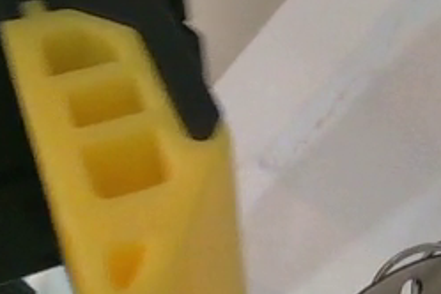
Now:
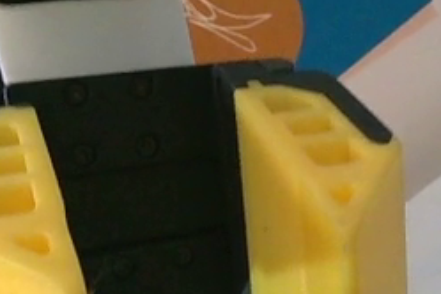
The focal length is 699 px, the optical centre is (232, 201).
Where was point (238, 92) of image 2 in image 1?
moved
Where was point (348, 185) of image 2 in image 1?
moved
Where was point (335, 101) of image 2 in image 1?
moved
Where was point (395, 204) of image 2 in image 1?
moved
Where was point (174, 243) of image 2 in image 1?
moved
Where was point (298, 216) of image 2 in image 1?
moved
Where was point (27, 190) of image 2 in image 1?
moved
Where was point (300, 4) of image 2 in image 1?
out of view
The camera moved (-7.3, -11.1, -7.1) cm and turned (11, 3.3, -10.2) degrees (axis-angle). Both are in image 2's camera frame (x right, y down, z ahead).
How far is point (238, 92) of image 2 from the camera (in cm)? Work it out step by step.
Same point in image 1: it moved, so can't triangulate
Depth: about 15.8 cm
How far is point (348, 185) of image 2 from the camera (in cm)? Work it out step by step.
Same point in image 1: it moved, so can't triangulate
Depth: about 12.5 cm
